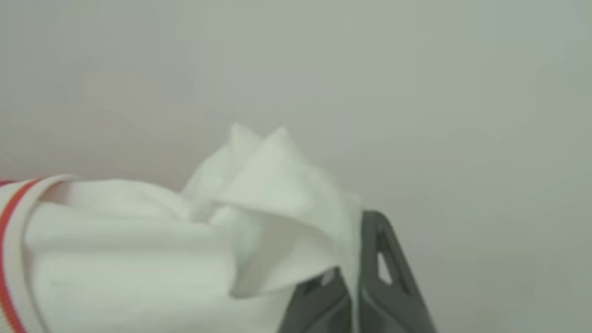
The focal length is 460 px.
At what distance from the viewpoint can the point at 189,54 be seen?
0.244 m

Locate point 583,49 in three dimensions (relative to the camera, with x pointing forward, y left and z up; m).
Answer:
(0.211, -0.140, 0.058)

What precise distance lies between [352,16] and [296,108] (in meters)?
0.055

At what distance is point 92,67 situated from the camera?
0.838ft

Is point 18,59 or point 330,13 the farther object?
point 18,59

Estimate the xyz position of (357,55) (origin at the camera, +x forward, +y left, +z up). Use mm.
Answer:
(231, -31, 55)

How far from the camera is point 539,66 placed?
218 mm

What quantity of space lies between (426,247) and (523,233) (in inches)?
2.32

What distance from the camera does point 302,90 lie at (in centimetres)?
24.3

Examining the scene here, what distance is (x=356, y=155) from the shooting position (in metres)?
0.255

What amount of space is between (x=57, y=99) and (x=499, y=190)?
0.823ft

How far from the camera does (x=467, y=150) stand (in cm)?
24.4

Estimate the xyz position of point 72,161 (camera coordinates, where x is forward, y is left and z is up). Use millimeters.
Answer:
(284, 129, 2)

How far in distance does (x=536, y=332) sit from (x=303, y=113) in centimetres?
22.2

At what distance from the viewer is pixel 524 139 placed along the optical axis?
0.235 m

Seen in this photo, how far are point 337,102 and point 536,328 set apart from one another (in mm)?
211

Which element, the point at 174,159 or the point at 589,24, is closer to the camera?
the point at 589,24

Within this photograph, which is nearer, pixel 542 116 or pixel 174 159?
pixel 542 116

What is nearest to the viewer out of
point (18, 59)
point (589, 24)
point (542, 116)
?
point (589, 24)

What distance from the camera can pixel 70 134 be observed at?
0.276 meters

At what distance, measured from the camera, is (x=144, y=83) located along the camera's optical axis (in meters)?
0.255

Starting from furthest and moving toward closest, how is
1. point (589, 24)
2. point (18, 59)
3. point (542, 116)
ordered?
point (18, 59) → point (542, 116) → point (589, 24)

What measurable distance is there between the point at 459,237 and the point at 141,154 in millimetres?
193
